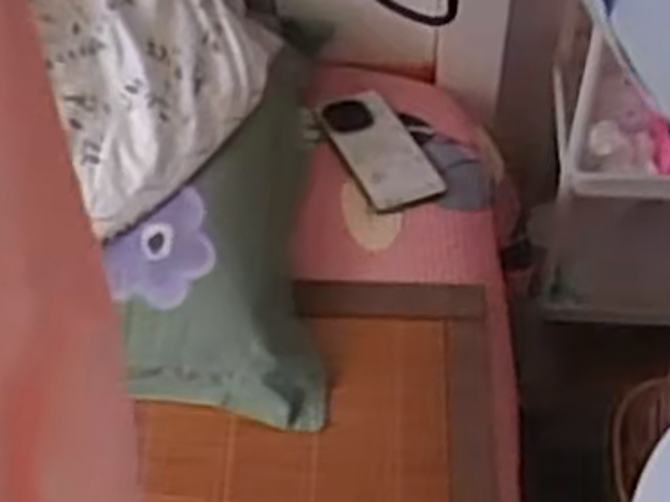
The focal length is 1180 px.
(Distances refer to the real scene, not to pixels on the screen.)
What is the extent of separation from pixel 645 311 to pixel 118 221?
64.8cm

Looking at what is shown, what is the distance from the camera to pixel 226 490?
3.184 ft

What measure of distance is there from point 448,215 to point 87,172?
1.097 feet

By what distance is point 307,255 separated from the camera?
3.504ft

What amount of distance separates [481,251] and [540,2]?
0.901ft

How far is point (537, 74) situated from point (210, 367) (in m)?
0.502

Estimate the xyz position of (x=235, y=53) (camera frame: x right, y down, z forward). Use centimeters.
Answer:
(-9.1, -18.0, 107.4)

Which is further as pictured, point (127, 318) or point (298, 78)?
point (298, 78)

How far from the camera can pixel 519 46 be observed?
3.983 ft

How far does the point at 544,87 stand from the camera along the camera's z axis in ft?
4.173

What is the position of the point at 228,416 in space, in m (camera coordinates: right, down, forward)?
(-0.091, 0.140, 1.003)

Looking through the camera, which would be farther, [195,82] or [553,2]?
[553,2]

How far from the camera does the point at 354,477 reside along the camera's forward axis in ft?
3.188

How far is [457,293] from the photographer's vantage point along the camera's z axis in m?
1.059

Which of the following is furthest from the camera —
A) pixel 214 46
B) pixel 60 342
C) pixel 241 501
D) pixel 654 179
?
pixel 654 179

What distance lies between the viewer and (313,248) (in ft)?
3.517

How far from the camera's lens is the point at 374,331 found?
40.70 inches

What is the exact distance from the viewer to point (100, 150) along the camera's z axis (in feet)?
3.324

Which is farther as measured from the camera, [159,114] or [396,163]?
[396,163]

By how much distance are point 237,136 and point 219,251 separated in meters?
0.124

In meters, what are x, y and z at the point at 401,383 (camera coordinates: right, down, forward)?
(0.057, 0.113, 1.005)

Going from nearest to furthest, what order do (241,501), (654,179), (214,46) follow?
(241,501), (214,46), (654,179)
